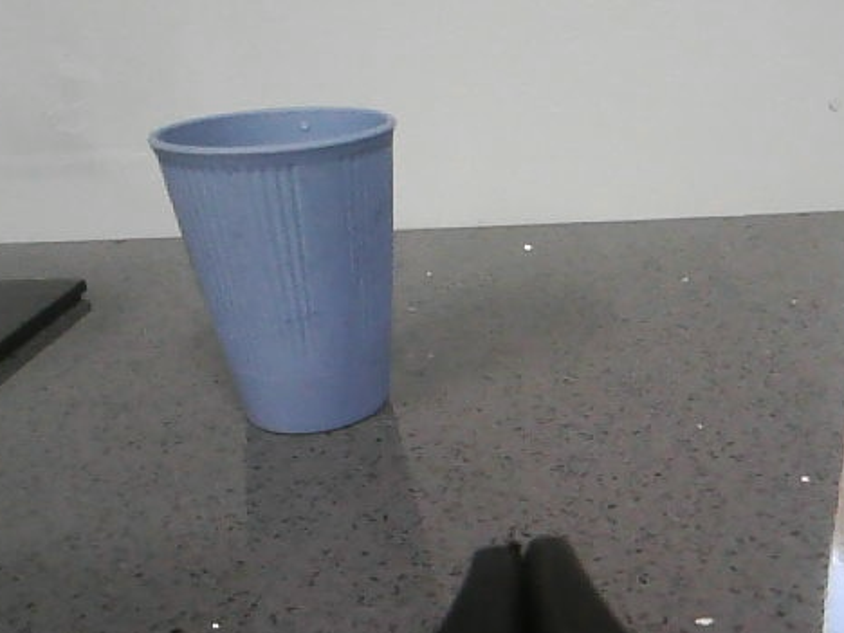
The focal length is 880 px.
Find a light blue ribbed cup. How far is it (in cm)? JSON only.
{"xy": [278, 192], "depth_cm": 27.6}
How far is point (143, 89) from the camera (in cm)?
53.5
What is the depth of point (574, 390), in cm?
35.4
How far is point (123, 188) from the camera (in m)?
0.562
